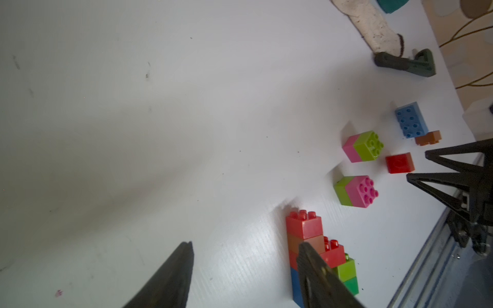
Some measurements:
TCP lateral offset to the pink-topped brick near 360,189	16 centimetres right
the red lego brick near 399,164 distance from fingertips	36 centimetres
the lime brick near 368,146 L-R distance from jaws	18 centimetres right
lateral correction for the pink brick near 353,156	18 centimetres right
